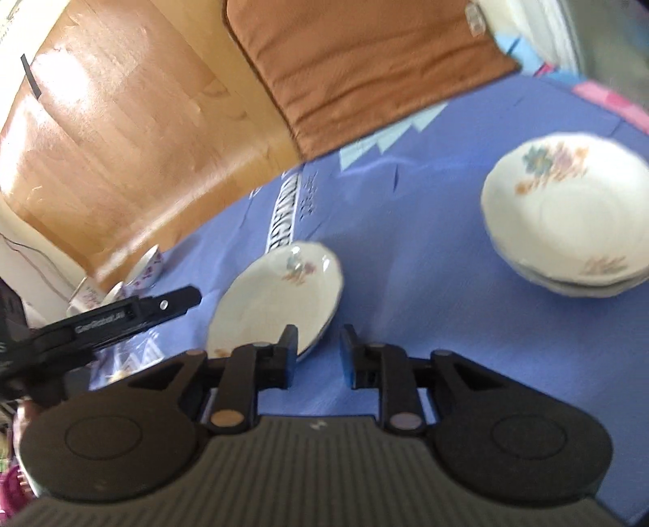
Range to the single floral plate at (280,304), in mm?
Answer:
199 millimeters
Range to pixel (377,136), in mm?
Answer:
354 millimeters
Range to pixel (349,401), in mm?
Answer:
149 millimeters
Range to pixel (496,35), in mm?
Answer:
329 millimeters
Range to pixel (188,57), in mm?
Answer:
373 millimeters
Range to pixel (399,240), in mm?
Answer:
204 millimeters
